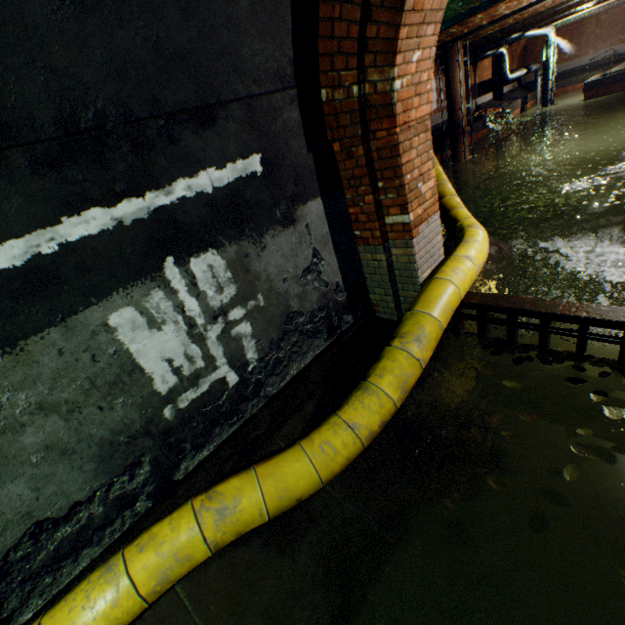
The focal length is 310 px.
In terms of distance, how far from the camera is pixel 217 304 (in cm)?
265

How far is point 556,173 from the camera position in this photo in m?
24.6

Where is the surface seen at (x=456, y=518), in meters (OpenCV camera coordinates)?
(1.13, 1.61, 2.46)

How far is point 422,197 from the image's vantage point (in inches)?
132

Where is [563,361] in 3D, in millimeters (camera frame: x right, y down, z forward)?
(2475, 485, 3076)

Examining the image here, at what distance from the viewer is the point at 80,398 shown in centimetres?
208

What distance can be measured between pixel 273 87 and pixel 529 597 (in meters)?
4.06

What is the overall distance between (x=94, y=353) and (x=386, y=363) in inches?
93.3

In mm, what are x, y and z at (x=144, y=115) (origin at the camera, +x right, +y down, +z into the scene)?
(-1063, -1242, 1972)

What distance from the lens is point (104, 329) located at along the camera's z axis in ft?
6.90

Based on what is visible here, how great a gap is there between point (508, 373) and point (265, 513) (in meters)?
2.89

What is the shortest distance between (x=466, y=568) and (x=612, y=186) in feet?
82.7

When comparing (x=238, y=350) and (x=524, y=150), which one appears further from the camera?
(x=524, y=150)

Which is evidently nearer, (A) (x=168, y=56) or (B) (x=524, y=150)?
(A) (x=168, y=56)

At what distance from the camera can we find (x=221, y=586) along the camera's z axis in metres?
2.32

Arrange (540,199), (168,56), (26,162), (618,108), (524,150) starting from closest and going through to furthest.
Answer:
1. (26,162)
2. (168,56)
3. (540,199)
4. (618,108)
5. (524,150)

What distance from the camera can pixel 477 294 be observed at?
11.9 feet

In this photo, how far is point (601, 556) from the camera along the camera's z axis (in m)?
2.04

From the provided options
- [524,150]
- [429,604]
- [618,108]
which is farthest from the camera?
[524,150]

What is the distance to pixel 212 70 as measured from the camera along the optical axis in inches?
85.2

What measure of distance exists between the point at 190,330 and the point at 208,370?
403 millimetres

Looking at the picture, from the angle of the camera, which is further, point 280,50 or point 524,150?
point 524,150

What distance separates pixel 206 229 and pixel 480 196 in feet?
85.4
